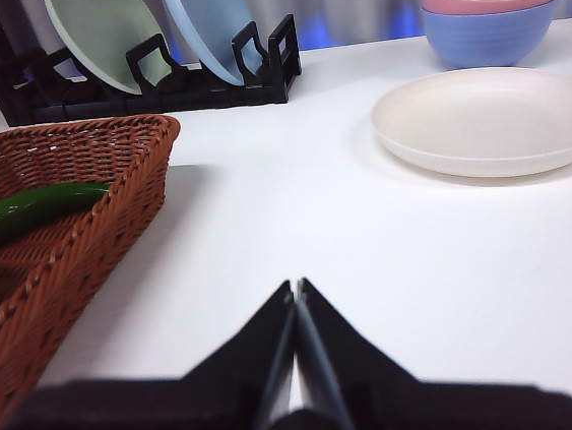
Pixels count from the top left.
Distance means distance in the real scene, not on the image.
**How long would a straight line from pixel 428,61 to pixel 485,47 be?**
12 centimetres.

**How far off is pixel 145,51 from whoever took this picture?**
61 centimetres.

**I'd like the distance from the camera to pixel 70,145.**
42 centimetres.

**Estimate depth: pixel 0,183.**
42 centimetres.

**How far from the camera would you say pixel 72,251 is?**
25 centimetres.

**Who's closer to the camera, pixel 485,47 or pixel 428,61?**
Pixel 485,47.

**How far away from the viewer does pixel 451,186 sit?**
35 centimetres.

